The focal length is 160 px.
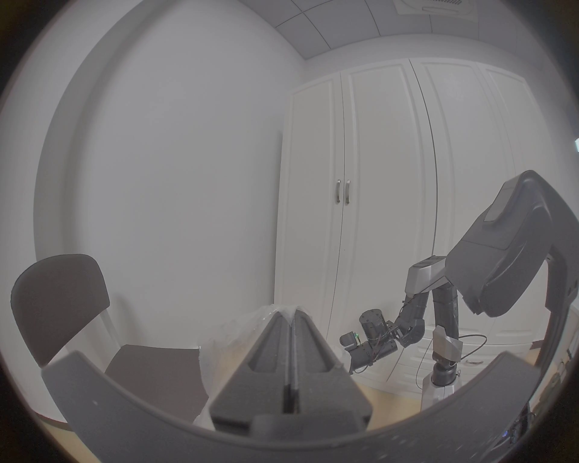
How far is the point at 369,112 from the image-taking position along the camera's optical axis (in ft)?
1.860

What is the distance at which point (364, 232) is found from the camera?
64.5 cm

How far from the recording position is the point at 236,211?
94.4cm

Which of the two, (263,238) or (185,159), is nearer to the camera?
(185,159)

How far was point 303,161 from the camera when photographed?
2.659ft

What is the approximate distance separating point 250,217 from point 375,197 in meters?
0.765

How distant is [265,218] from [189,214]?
0.549m

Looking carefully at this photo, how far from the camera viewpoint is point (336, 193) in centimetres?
70.6

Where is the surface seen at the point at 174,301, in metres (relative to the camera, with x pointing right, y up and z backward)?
(-0.594, -0.360, -0.657)

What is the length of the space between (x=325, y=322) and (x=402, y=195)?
28.96 inches

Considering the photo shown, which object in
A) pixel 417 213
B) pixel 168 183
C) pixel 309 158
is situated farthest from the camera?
pixel 309 158

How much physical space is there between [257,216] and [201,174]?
18.51 inches

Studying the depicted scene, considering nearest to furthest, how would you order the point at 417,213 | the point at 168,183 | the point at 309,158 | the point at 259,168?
the point at 417,213
the point at 168,183
the point at 309,158
the point at 259,168

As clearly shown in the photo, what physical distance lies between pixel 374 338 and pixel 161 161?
100.1 centimetres

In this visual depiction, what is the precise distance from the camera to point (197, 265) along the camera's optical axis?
76.7 cm

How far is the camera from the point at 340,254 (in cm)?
71.6

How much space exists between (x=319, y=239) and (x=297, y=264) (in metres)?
0.202

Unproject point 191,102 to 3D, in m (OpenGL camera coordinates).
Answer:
(-0.519, 0.690, -0.589)

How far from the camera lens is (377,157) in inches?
22.99

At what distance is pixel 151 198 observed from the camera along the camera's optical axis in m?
0.552

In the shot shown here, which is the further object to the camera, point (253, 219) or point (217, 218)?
point (253, 219)

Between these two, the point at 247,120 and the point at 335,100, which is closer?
the point at 335,100

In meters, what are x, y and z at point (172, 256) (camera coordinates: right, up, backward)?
(-0.573, -0.121, -0.651)
